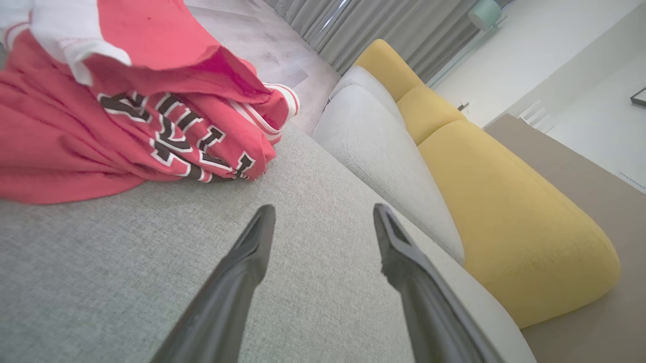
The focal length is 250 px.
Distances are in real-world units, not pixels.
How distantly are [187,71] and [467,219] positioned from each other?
1.036 m

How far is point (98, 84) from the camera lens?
0.128 m

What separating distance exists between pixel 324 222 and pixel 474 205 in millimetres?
908

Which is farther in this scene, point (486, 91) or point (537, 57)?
point (486, 91)

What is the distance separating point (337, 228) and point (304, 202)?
49mm

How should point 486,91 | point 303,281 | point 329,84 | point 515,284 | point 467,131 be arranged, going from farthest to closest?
point 329,84 > point 486,91 > point 467,131 > point 515,284 > point 303,281

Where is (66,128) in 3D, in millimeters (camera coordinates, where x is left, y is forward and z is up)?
(138, 126, 35)

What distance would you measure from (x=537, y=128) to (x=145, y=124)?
85.50 inches

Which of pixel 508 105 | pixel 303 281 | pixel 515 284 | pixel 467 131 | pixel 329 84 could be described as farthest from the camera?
pixel 329 84

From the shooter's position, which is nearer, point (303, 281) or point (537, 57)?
point (303, 281)

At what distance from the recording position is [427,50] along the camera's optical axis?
10.436 ft

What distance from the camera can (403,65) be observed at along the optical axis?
2.565 m

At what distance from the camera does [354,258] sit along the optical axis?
26.8cm

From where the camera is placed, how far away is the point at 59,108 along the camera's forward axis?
0.129 m

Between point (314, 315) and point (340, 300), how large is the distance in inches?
1.32

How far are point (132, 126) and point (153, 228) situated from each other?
6.5 centimetres

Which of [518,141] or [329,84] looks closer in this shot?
[518,141]

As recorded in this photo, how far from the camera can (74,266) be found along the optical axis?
0.395 feet

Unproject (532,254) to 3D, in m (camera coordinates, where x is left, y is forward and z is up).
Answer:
(-0.610, 0.696, -0.182)

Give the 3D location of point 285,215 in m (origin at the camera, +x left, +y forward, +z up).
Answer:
(0.036, 0.239, -0.022)

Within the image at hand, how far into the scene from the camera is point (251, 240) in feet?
0.281

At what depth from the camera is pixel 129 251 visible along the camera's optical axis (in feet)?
0.458

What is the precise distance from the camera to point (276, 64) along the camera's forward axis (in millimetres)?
1808
